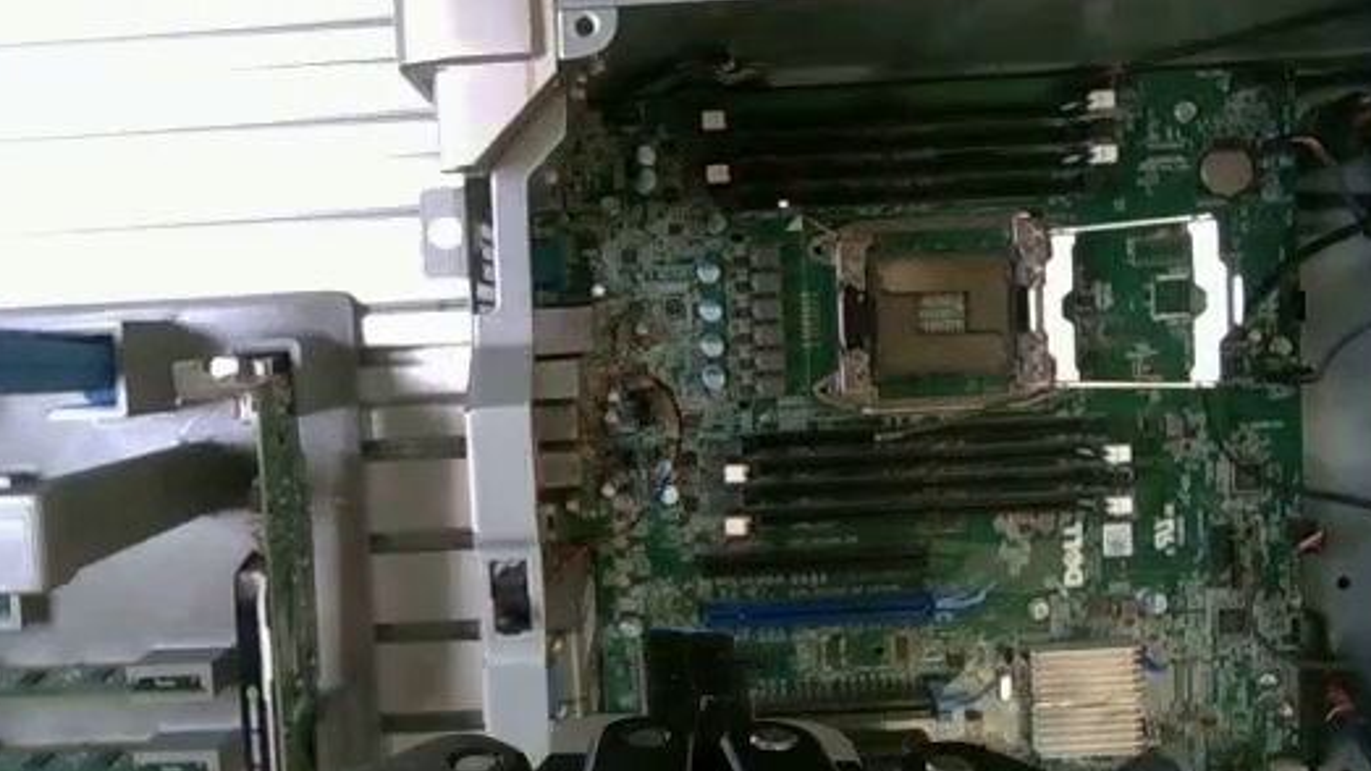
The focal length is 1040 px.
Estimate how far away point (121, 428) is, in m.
0.435
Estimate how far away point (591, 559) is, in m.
0.411
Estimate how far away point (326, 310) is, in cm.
43.2
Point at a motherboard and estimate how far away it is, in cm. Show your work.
Pixel: (937, 428)
Endpoints: (577, 469), (1300, 444)
Size in the image = √((1300 - 577)² + (469 - 444)²) = 723 px
Physical size ≈ 28.7 cm
Distance = focal length · physical size / size in the image = 1040 · 28.7 / 723 = 41.3 cm
